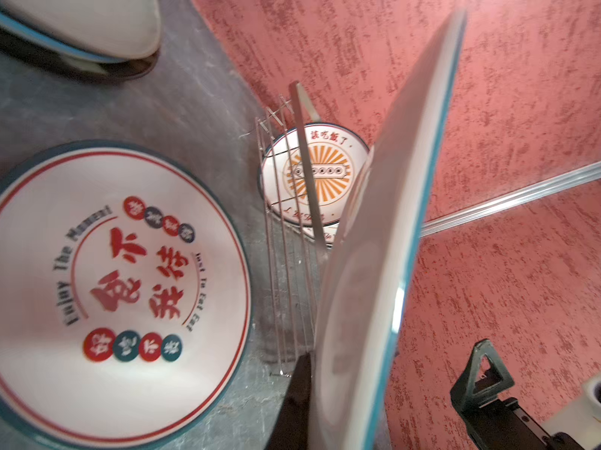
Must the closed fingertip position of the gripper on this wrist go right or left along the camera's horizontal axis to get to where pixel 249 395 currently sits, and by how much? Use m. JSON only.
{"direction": "left", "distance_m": 0.022}

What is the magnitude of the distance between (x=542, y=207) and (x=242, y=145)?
94.8 cm

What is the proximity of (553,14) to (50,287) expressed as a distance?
0.78m

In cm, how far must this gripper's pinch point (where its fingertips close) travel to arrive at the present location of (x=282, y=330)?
27.4

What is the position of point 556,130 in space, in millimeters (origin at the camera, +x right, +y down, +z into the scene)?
(685, -237, 622)

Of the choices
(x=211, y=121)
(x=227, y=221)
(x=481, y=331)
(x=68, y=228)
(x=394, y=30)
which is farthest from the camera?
(x=481, y=331)

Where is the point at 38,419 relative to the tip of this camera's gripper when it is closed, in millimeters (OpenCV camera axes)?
(-123, 31, 29)

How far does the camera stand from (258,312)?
0.32 m

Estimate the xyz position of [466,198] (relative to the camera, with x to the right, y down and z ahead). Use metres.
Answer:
(0.567, -0.085, 0.821)

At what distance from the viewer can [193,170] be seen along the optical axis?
0.30 m

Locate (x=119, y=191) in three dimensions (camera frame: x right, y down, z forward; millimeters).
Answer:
(-129, -23, 193)

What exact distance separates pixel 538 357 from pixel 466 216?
1.411 ft

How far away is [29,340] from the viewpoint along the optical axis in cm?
13.2

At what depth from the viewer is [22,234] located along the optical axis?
14.4 cm

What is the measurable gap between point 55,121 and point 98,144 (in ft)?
0.12

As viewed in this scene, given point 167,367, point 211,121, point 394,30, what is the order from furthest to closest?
point 394,30 → point 211,121 → point 167,367

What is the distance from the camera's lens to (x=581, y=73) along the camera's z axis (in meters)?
0.51

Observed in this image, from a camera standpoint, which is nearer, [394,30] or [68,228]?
[68,228]

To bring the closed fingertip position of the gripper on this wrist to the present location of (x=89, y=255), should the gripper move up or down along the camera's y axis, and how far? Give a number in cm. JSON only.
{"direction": "up", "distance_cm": 3.3}

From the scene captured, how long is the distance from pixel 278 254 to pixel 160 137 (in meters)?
0.22

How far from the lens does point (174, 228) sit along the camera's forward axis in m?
0.23

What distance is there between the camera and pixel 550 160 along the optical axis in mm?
700

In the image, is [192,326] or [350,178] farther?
[350,178]

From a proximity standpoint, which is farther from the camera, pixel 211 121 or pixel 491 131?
pixel 491 131

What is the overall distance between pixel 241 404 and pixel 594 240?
3.398 ft

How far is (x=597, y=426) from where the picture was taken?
21.0 cm

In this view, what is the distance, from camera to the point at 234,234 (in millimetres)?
284
